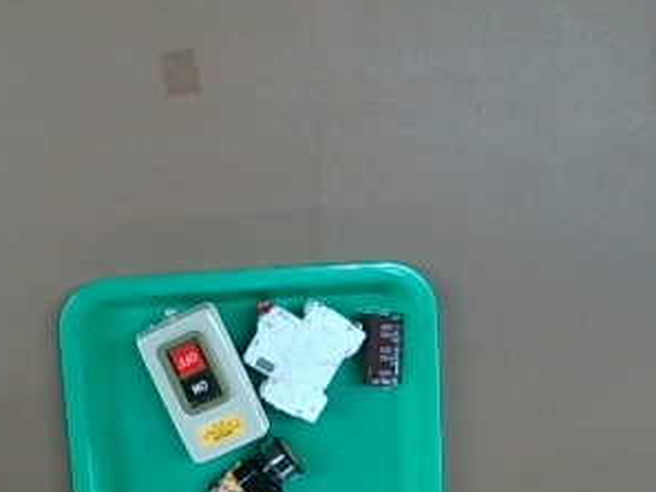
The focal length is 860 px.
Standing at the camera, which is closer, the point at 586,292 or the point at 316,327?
the point at 316,327

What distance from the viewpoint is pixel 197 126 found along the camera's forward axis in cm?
61.1

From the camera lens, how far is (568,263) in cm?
64.7

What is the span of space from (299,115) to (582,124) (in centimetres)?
20.1

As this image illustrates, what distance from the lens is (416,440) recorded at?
2.044ft

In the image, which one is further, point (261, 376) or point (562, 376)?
point (562, 376)

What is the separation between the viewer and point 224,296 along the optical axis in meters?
0.60

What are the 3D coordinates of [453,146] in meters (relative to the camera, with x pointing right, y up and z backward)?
(0.087, 0.068, -0.635)

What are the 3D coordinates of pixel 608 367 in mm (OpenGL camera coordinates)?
(206, -91, -653)

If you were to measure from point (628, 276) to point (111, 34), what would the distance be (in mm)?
409

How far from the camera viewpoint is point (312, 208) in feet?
2.04

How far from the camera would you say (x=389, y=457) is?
63.0cm

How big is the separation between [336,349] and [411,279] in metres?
0.07

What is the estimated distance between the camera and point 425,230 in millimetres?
633

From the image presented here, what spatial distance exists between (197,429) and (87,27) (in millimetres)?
288

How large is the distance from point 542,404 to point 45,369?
368 mm

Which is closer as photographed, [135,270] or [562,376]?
[135,270]

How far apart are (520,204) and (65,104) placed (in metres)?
0.33

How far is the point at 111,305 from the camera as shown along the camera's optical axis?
0.59m

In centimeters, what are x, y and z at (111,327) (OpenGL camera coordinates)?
(-15.4, -5.8, -59.7)

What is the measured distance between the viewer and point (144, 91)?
1.987 ft
